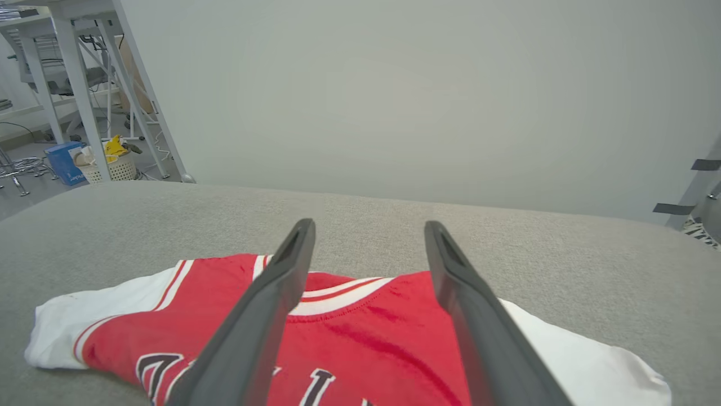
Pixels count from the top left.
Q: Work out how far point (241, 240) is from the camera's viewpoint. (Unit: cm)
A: Approx. 32.4 cm.
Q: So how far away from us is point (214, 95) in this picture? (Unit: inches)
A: Approx. 25.4 in.
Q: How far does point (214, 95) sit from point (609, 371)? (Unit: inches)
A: Approx. 30.9 in.
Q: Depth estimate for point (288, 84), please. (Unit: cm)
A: Approx. 57.8 cm.
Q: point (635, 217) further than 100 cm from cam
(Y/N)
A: N.
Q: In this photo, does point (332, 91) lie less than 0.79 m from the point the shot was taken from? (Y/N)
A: Y.
